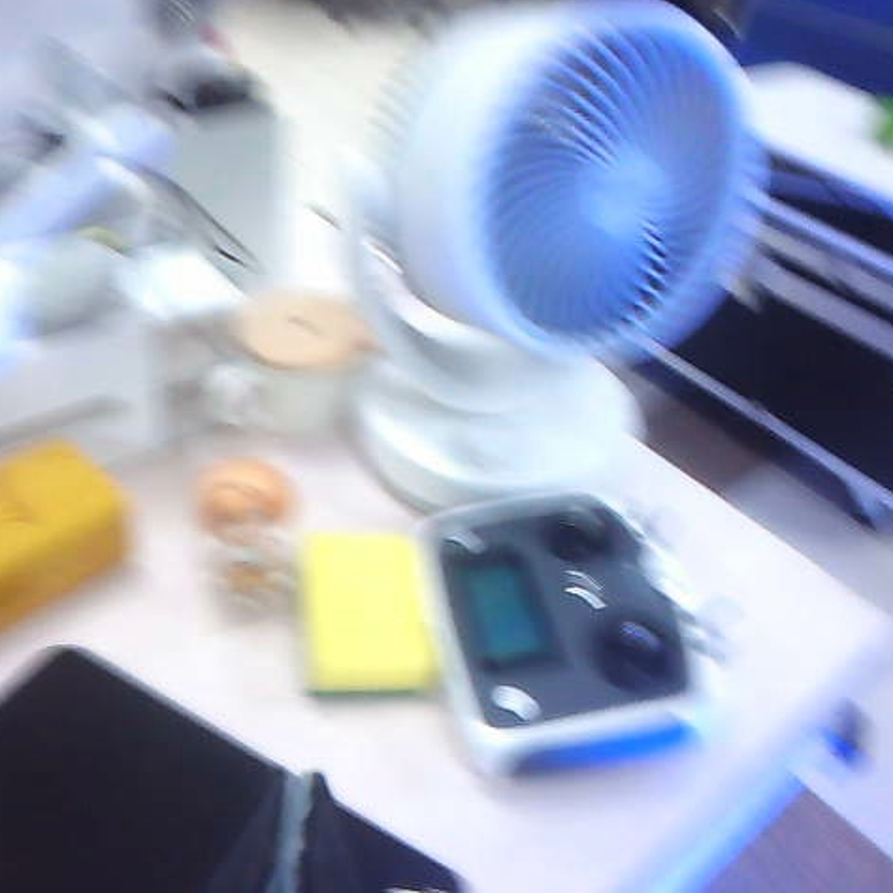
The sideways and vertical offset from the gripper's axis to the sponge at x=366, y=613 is 0.1 inches left and 9.8 inches down.
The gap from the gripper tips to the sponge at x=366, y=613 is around 16.0 inches.
